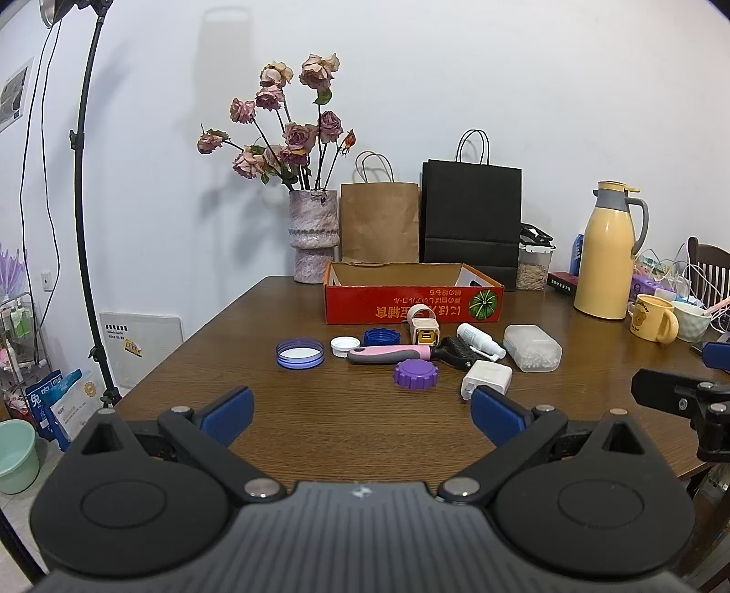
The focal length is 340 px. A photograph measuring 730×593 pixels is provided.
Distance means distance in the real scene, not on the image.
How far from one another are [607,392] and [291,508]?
46.8 cm

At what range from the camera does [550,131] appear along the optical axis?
0.82 meters

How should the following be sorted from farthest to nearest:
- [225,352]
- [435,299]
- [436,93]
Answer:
[436,93] > [435,299] > [225,352]

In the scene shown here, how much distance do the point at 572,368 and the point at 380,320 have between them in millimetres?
336

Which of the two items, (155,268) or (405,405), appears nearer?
(405,405)

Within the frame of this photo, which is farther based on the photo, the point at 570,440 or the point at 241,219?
the point at 241,219

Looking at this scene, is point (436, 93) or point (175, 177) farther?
point (175, 177)

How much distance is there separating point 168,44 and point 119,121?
32.4 cm

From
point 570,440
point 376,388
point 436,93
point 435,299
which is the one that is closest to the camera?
point 570,440

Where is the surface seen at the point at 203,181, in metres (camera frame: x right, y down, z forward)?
(-0.495, -0.379, 0.919)

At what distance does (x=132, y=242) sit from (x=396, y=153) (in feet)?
3.05

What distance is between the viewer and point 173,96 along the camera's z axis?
83.1 cm

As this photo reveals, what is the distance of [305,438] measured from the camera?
0.31 m

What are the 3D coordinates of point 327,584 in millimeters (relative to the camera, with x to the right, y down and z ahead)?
(-5, 39, 36)

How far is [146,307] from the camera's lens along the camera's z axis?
3.451 ft

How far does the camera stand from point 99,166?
899 mm

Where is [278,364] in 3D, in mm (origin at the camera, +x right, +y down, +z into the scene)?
(-116, 82, 453)

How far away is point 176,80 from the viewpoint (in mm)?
812

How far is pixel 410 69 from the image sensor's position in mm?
797

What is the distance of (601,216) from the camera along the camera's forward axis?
0.62 m

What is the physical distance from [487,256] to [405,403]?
58.7 cm

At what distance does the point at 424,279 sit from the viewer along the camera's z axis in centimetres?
81.8

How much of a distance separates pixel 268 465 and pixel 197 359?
0.832 feet
